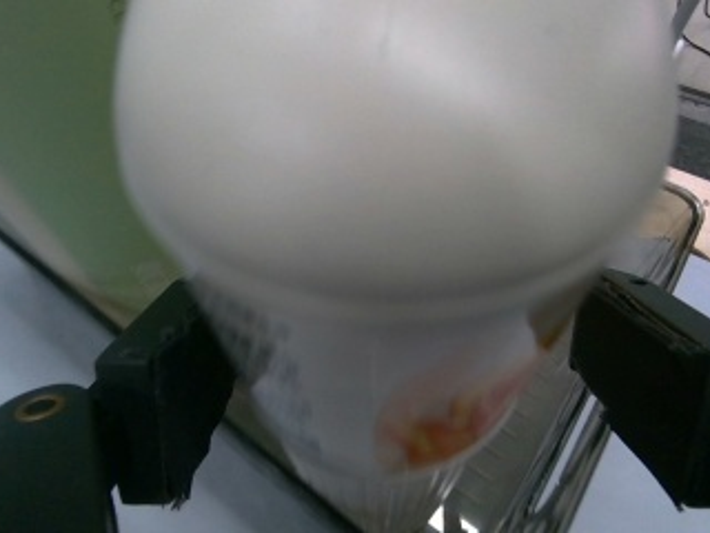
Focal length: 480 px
<question>So how far away from us is pixel (165, 483) in this picture?</question>
<answer>6.9 cm.</answer>
<question>So how far away from us is the green bottle located at (5, 134) in this picture?</question>
<answer>10.8 cm.</answer>
<question>So how far away from us is pixel (158, 338) in this picture?</question>
<answer>7.1 cm.</answer>
<question>So how far away from us is pixel (9, 374) in this picture?</question>
<answer>21.7 cm.</answer>
<question>So how far away from us is pixel (597, 298) in this picture?</question>
<answer>8.8 cm.</answer>
<question>So how far away from us is pixel (629, 429) in this picture?</question>
<answer>8.1 cm.</answer>
<question>Is pixel (471, 483) nearer to the camera than pixel (693, 263), or the other way round?</question>
<answer>Pixel (471, 483).</answer>
